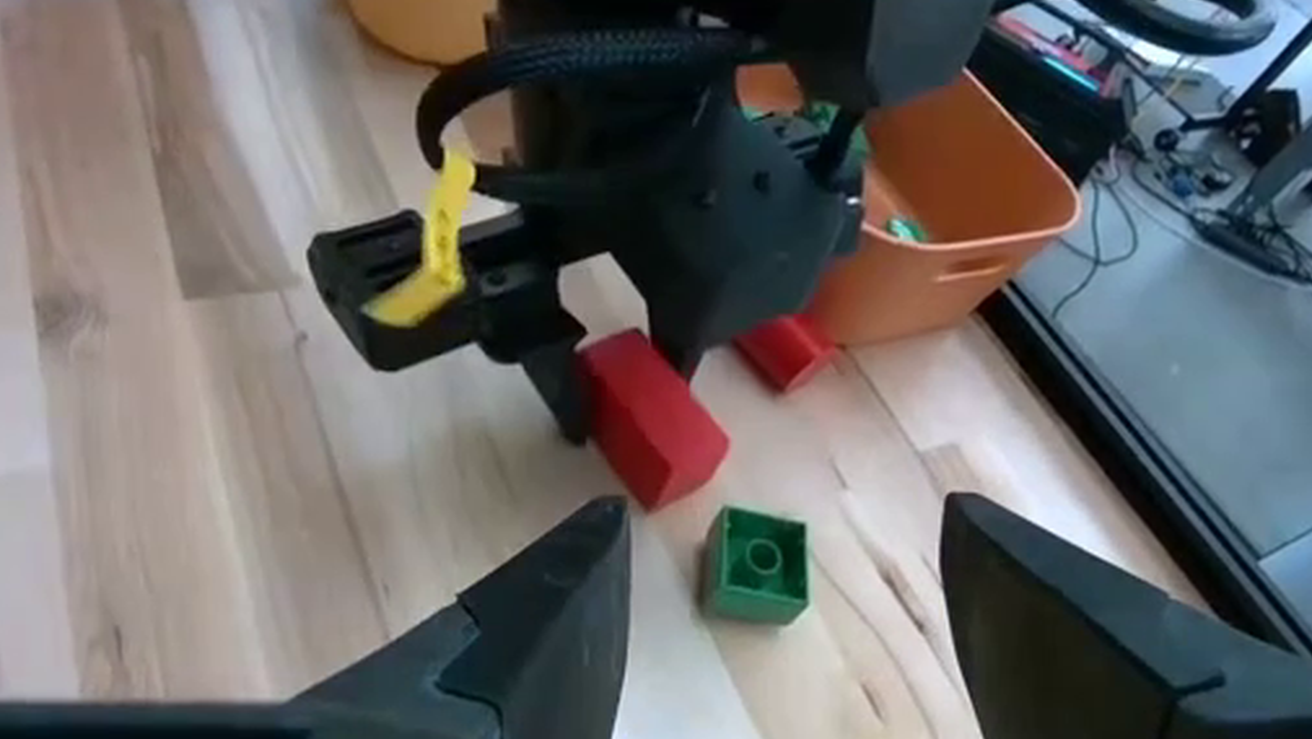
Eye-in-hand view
Quick one: is the small green block at pixel [755, 569] under 0.02 meters wide?
A. No B. Yes
=> A. No
